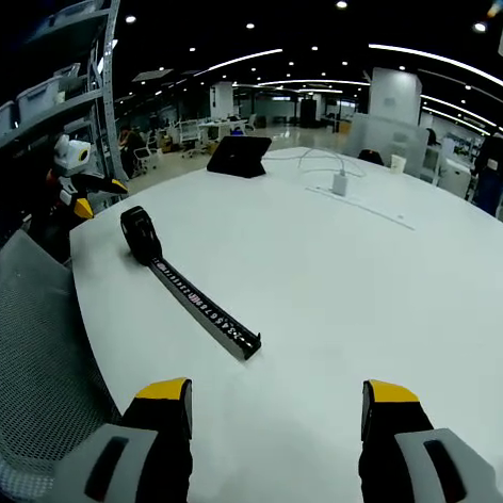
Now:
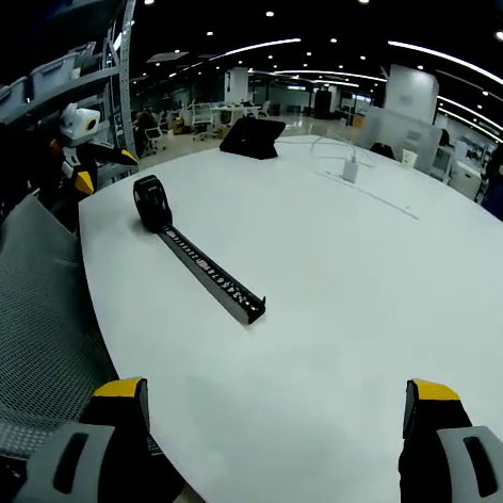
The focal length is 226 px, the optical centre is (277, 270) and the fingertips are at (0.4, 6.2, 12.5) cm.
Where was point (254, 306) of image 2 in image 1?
[250, 341]
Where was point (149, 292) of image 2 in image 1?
[144, 330]
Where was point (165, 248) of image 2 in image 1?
[157, 282]
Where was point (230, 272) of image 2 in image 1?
[223, 307]
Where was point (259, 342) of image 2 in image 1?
[257, 376]
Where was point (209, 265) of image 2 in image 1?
[201, 300]
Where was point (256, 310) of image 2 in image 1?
[251, 346]
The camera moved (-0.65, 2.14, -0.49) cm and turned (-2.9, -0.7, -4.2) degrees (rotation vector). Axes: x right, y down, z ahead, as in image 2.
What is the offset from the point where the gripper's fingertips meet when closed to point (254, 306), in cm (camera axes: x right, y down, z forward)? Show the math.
Match in image 1: (250, 341)
Lens distortion: too large to triangulate
Depth by eye: about 22.3 cm
Right of the camera = (x - centre x) * depth / focal length = (254 - 277) * 22.3 / 226 = -2.3 cm
Down from the camera = (y - centre y) * depth / focal length = (306 - 270) * 22.3 / 226 = 3.6 cm
Offset = (right, down, depth) - fingertips = (-2.3, 3.6, 22.3) - (0.4, 6.2, 12.5) = (-2.7, -2.6, 9.8) cm
Between the fingers? no
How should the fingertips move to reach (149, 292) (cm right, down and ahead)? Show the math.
Match in image 1: (144, 330)
Lens distortion: too large to triangulate
Depth by eye: about 23.8 cm
Right of the camera: about -15.2 cm
Down from the camera: about 2.6 cm
Offset = (right, down, depth) - fingertips = (-15.2, 2.6, 23.8) - (0.4, 6.2, 12.5) = (-15.6, -3.6, 11.3) cm
Between the fingers? no
